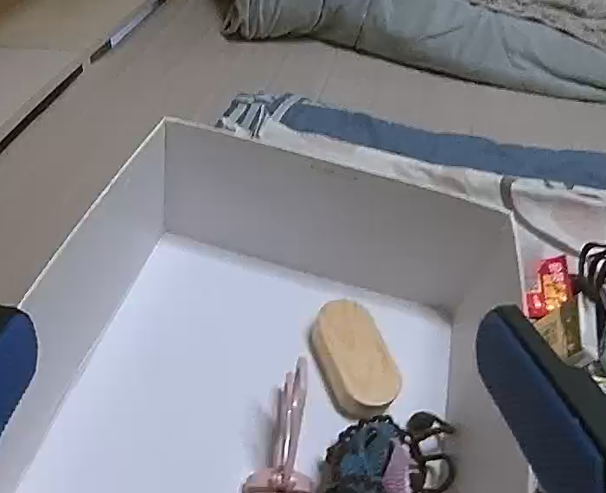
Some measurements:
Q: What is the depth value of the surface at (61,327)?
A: Approx. 27.2 centimeters.
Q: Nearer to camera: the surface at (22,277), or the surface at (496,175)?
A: The surface at (22,277).
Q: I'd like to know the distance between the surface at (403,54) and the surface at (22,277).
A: Approx. 53.1 centimeters.
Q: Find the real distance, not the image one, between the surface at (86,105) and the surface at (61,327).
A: Approx. 35.7 centimeters.
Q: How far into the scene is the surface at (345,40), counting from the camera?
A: Approx. 67.3 centimeters.
